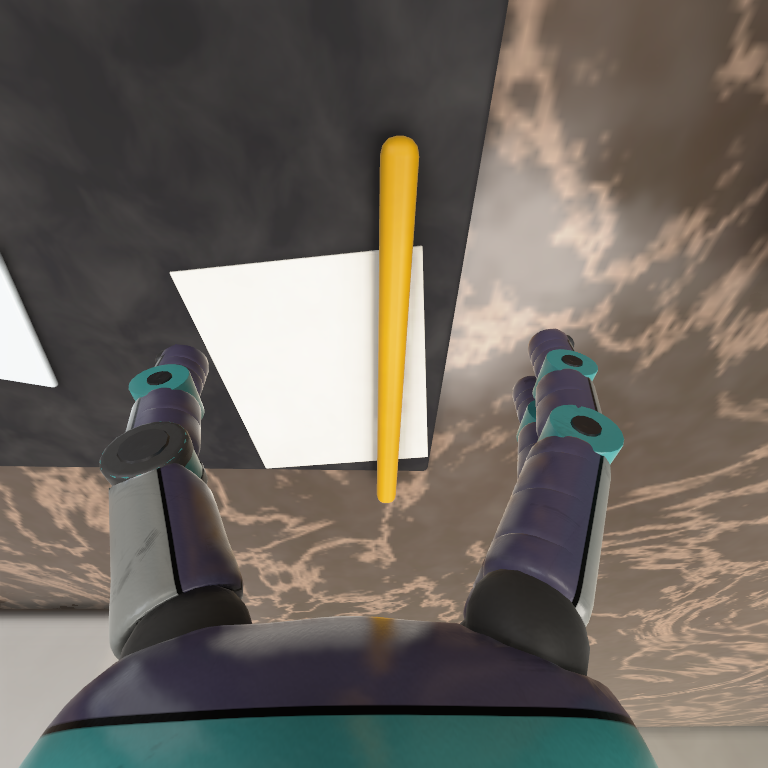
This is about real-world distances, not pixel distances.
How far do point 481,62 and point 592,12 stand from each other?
6.2 centimetres

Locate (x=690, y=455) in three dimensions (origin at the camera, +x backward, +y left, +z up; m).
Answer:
(-0.384, -0.356, -0.083)

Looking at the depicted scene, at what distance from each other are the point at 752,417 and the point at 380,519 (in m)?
0.436

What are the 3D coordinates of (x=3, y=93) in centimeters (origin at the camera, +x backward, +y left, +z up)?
(-17.7, 20.4, 15.6)

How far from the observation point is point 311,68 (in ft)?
0.566

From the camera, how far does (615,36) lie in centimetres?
17.6

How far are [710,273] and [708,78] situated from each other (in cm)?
13.0

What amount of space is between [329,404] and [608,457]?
0.861ft

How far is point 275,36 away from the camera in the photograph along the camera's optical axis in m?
0.165

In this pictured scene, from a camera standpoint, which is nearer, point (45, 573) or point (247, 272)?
point (247, 272)

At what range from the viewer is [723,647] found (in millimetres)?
839

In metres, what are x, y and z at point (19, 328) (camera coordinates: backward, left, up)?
(-0.254, 0.281, 0.043)

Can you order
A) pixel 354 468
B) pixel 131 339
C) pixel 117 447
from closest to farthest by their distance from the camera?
pixel 117 447, pixel 131 339, pixel 354 468

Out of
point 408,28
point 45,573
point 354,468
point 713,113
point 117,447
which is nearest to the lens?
point 117,447

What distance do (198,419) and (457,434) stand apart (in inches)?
11.82

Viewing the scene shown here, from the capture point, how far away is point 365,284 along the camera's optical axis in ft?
0.790

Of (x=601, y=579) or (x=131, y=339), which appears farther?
(x=601, y=579)

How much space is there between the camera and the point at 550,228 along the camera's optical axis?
23.3 cm

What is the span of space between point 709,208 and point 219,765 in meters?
0.345

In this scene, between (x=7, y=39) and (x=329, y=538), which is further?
(x=329, y=538)

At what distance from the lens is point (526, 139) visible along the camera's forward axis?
0.663 feet

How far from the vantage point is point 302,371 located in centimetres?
28.7

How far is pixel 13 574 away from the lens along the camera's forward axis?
1.810 feet
